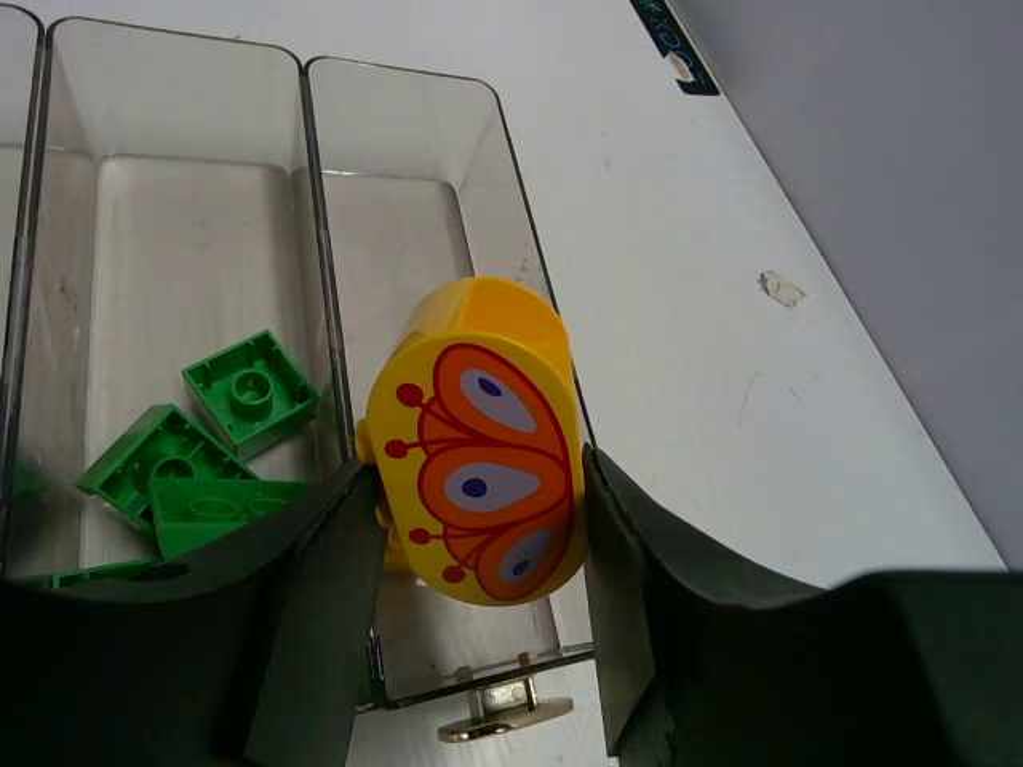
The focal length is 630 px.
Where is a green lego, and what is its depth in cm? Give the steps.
Location: (250, 390)
Edge pixels: (225, 350), (283, 438)
Apparent span = sqrt((283 - 225)**2 + (438 - 350)**2) = 105 px
Actual span ~ 3.5 cm
Depth = focal length * actual span / apparent span = 630 * 3.5 / 105 = 21.0 cm
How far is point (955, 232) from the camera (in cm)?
32.8
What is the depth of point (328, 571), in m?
0.094
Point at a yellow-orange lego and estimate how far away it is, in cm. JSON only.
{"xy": [470, 427], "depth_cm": 11.7}
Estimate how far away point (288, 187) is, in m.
0.277
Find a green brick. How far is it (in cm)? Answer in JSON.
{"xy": [197, 512], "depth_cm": 17.7}
